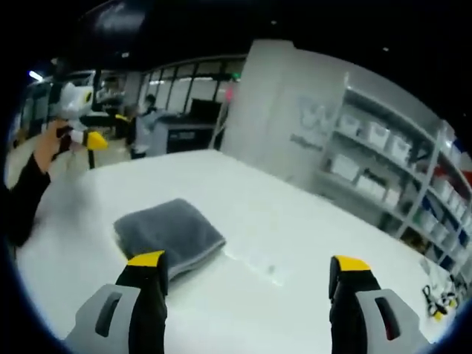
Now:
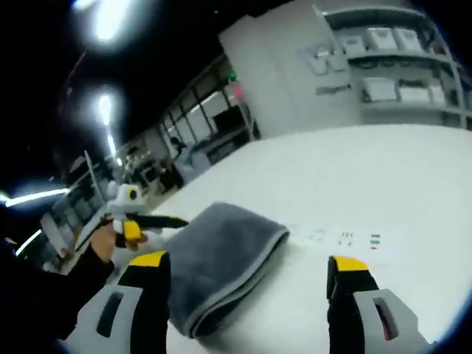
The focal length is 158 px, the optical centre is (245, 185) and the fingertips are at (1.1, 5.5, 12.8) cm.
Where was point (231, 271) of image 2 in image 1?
[188, 250]
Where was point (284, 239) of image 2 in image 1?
[222, 245]
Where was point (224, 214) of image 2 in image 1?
[190, 211]
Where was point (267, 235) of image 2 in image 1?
[214, 239]
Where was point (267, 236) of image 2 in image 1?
[214, 239]
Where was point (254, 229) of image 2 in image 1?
[207, 230]
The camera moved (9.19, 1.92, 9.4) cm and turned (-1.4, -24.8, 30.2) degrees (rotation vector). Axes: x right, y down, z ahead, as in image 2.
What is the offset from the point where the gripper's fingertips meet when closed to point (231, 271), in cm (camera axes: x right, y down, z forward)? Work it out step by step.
In image 1: (188, 250)
Lens distortion: noticeable, but triangulation still works here
Without the rotation = (188, 250) rotated by (1.4, 24.8, -30.2) degrees = (294, 247)
Parallax in x = 294 - 231 = 63 px
Pixels from centre = 294 - 245 = 49 px
Depth = (focal length · move right - pixels from centre · move ahead) / parallax = (158 · 9.19 - 49 · 9.4) / 63 = (1452.02 - 460.6) / 63 = 991.42 / 63 = 15.7 cm
Right of the camera ≈ -1.5 cm
Down from the camera ≈ 9.6 cm
Offset = (right, down, depth) - fingertips = (-1.5, 9.6, 15.7) - (1.1, 5.5, 12.8) = (-2.6, 4.1, 2.9) cm
Between the fingers? no
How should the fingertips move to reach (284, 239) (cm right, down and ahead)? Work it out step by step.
In image 1: (222, 245)
Lens distortion: small
Without the rotation = (222, 245) rotated by (1.4, 24.8, -30.2) degrees = (324, 230)
Parallax in x = 324 - 284 = 40 px
Pixels from centre = 324 - 245 = 79 px
Depth = (focal length · move right - pixels from centre · move ahead) / parallax = (158 · 9.19 - 79 · 9.4) / 40 = (1452.02 - 742.6) / 40 = 709.42 / 40 = 17.7 cm
Right of the camera ≈ 4.7 cm
Down from the camera ≈ 6.5 cm
Offset = (right, down, depth) - fingertips = (4.7, 6.5, 17.7) - (1.1, 5.5, 12.8) = (3.6, 1.0, 4.9) cm
Between the fingers? no
